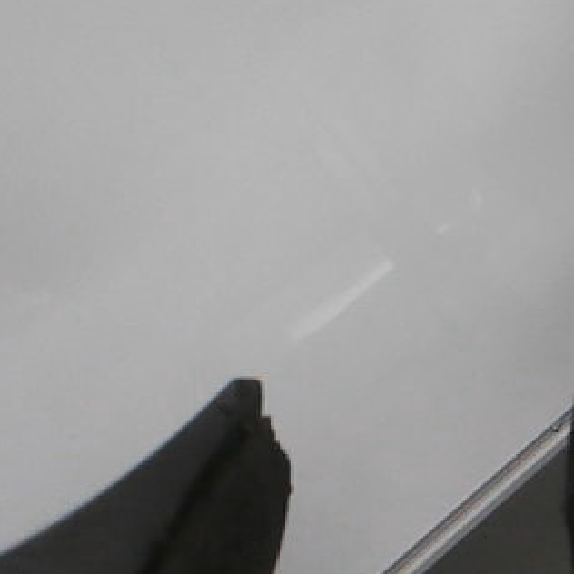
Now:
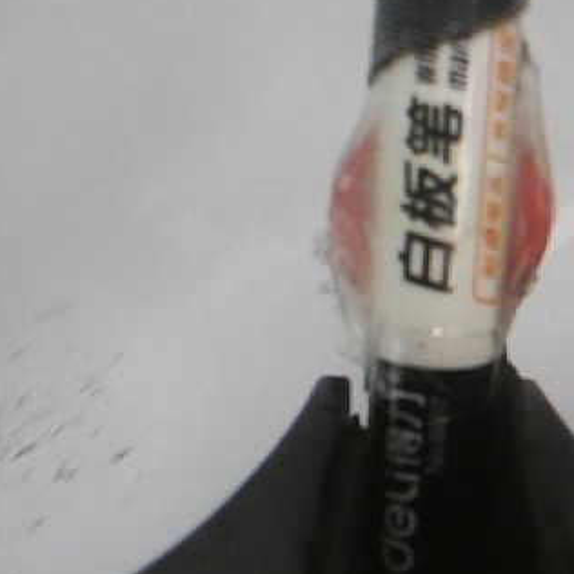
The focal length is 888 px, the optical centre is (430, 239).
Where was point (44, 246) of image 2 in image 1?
out of view
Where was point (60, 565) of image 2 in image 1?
out of view
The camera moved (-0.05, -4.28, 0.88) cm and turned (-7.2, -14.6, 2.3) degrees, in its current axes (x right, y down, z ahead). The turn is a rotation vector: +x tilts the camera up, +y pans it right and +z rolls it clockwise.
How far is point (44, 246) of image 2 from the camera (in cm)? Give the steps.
In image 1: out of view, so can't triangulate
Estimated depth ≈ 27.5 cm
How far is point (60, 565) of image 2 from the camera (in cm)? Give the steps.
In image 1: out of view, so can't triangulate
Estimated depth ≈ 32.8 cm
